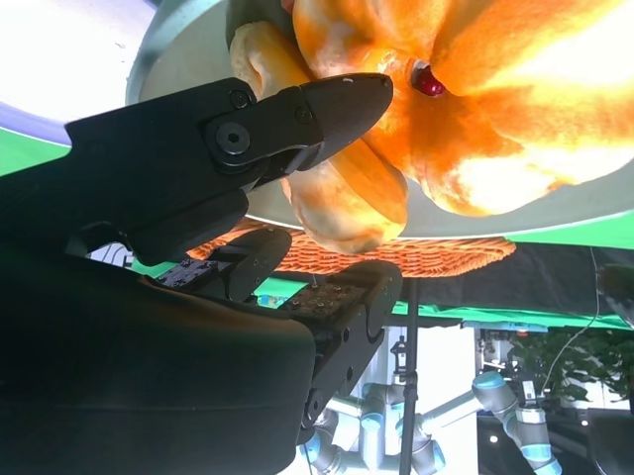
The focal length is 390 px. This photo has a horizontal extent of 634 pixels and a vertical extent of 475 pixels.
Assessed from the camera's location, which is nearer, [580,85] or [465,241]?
[580,85]

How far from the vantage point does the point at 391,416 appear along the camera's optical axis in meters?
1.47

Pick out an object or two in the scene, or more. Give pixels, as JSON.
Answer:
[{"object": "roll", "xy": [347, 198]}]

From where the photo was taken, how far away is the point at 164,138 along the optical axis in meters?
0.07

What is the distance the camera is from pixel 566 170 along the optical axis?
0.10 meters

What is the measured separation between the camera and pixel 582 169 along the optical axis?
0.10 meters

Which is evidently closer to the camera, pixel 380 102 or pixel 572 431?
pixel 380 102

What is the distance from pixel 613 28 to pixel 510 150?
3.6cm

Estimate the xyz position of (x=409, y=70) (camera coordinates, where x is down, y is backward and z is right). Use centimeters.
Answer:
(-5.5, -12.7, 2.9)

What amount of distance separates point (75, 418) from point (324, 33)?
0.351 feet

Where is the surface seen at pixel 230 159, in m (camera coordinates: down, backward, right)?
(-0.015, -0.076, -0.018)

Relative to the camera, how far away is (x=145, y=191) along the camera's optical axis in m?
0.07

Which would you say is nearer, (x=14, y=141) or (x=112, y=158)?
(x=112, y=158)

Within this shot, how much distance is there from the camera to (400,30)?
9.4 cm

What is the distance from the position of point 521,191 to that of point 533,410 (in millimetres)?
1125

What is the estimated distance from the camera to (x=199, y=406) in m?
0.06

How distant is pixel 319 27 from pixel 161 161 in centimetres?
6.6

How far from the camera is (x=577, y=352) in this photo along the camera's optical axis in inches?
120.82
